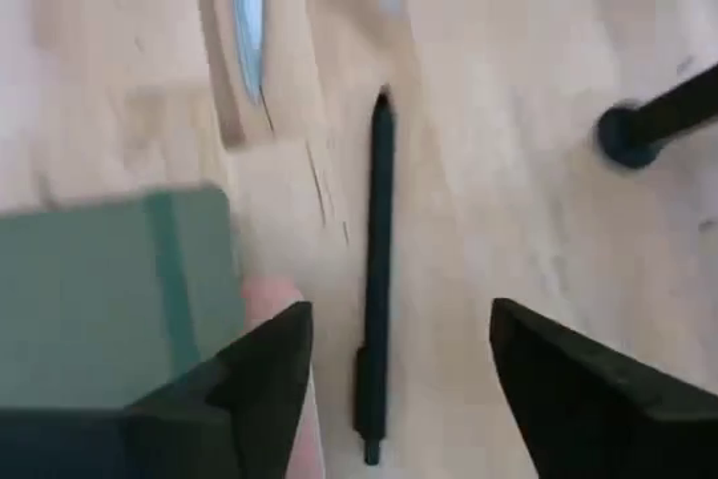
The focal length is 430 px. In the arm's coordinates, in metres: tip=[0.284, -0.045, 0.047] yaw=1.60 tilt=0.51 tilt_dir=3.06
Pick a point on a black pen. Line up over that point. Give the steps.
Black pen: pixel (375, 266)
Spot straight below the gripper: (377, 313)
Gap right in the image ≈ 0.000 m
Gap up in the image ≈ 0.019 m
Image right, in the arm's axes = (cos(yaw), sin(yaw)) = (cos(1.60), sin(1.60)) = (-0.029, 1.000)
Image up, in the arm's axes = (-sin(yaw), cos(yaw)) = (-1.000, -0.029)
Move = gap right × image right + gap up × image up = 0.000 × (-0.029, 1.000) + 0.019 × (-1.000, -0.029) = (-0.019, -0.001) m
New position = tip + move = (0.284, -0.045) + (-0.019, -0.001) = (0.265, -0.046) m
Distance to move = √((-0.019)² + (-0.001)²) = 0.019 m
Lined up to begin with (within 0.02 m)? 0.019 < 0.02, so yes
